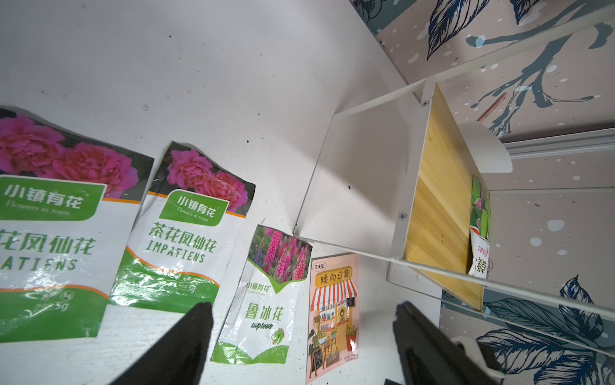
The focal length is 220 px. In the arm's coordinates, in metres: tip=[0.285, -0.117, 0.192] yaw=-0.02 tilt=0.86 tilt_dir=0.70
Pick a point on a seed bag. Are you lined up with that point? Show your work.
Seed bag: pixel (73, 182)
Where the gripper would land if it went straight down: (194, 246)
Error right in the picture ≈ -0.090 m
Error up in the picture ≈ 0.059 m
Picture right, in the arm's axes = (cos(yaw), sin(yaw)) = (cos(-0.02), sin(-0.02)) = (1.000, -0.020)
Picture up, in the arm's axes = (-sin(yaw), cos(yaw)) = (0.020, 1.000)
Move = error right * picture right + error up * picture up = -0.090 * (1.000, -0.020) + 0.059 * (0.020, 1.000) = (-0.089, 0.061) m
New position = tip + move = (0.285, -0.117) + (-0.089, 0.061) = (0.196, -0.056) m
Length of the move = sqrt((-0.089)^2 + 0.061^2) = 0.108 m
Lined up (within 0.02 m)? 0.108 >= 0.02, so no
